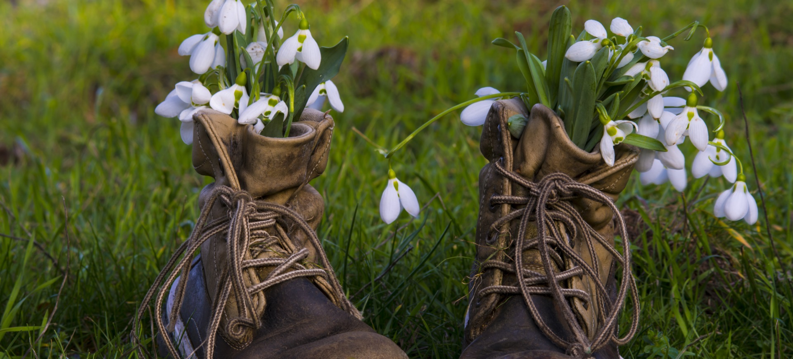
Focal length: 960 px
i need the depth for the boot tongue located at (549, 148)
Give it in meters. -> 0.632 meters
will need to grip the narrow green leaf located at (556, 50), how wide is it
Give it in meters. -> 0.012 meters
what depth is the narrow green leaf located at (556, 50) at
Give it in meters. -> 0.654 meters
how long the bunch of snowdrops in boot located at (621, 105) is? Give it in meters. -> 0.188 meters
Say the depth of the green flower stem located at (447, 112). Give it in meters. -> 0.649 meters
